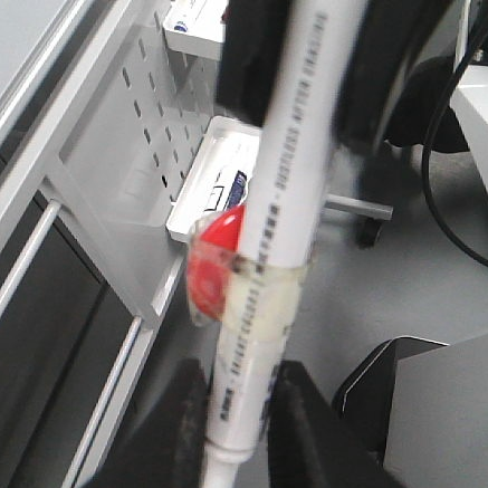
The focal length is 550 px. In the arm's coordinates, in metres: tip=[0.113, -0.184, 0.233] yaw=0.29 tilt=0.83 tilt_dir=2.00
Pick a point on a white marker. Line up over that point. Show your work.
White marker: at (275, 247)
Where the gripper would land: (240, 402)
Gap right in the image ≈ 0.010 m
Gap up in the image ≈ 0.017 m
Image right, in the arm's axes = (cos(yaw), sin(yaw)) = (cos(0.29), sin(0.29)) = (0.958, 0.286)
Image up, in the arm's axes = (-sin(yaw), cos(yaw)) = (-0.286, 0.958)
Move = gap right * image right + gap up * image up = 0.010 * (0.958, 0.286) + 0.017 * (-0.286, 0.958) = (0.005, 0.019) m
Target = tip + move = (0.113, -0.184) + (0.005, 0.019) = (0.118, -0.165) m
Distance to move = sqrt(0.005^2 + 0.019^2) = 0.01965 m
Lined up before the move (within 0.02 m)? 0.01965 < 0.02, so yes
